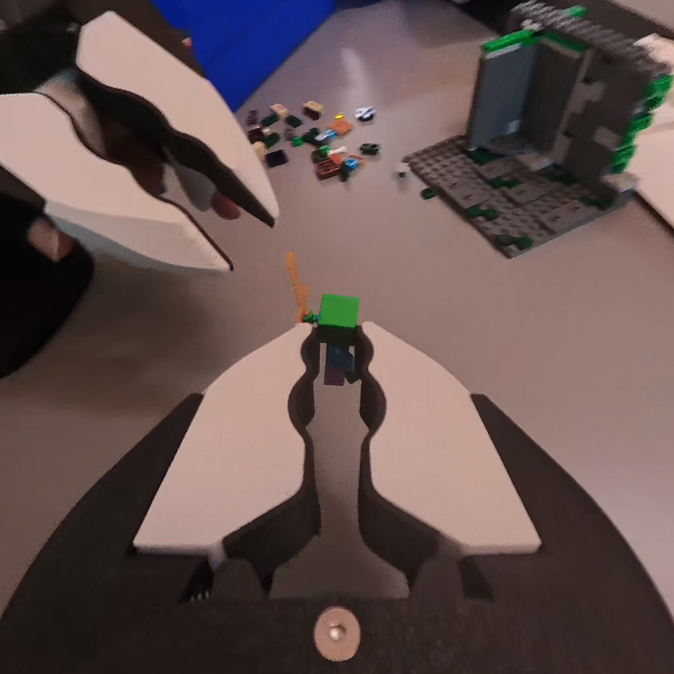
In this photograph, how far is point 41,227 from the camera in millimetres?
138

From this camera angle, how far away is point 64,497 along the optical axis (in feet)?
0.637

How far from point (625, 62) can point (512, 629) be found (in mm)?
292

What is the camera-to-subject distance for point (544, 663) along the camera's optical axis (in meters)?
0.045

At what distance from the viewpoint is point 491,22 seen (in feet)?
1.467

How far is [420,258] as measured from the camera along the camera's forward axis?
0.860ft

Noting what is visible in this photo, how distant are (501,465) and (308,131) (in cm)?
36.0

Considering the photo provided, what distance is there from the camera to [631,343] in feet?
0.691

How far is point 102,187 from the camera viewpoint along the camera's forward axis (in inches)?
5.02

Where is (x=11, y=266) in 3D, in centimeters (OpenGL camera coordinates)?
(-22.0, 4.6, -27.2)

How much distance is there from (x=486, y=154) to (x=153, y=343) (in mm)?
273

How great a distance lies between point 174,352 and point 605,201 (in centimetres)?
29.1

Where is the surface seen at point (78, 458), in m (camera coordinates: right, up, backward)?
(-0.135, -0.064, -0.206)

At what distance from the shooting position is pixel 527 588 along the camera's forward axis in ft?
0.184

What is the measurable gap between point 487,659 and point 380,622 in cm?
1.3

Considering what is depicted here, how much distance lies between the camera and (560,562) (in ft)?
0.196

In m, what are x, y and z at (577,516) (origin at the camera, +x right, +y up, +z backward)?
(0.041, -0.031, -0.066)

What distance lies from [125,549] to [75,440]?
0.186 metres
